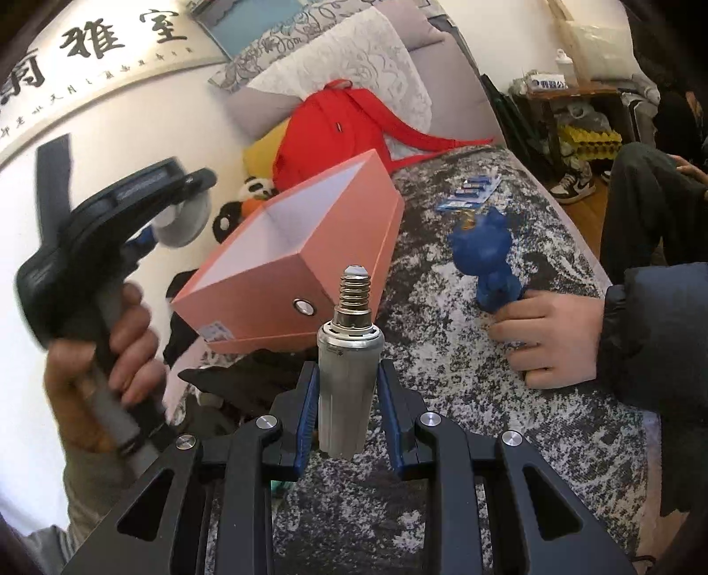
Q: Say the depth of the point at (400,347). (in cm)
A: around 28.7 cm
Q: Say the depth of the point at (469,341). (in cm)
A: around 24.9 cm
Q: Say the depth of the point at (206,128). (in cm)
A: around 78.8 cm
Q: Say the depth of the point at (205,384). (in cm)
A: around 30.4 cm
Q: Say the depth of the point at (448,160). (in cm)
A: around 65.6 cm
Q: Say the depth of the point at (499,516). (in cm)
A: around 4.4 cm
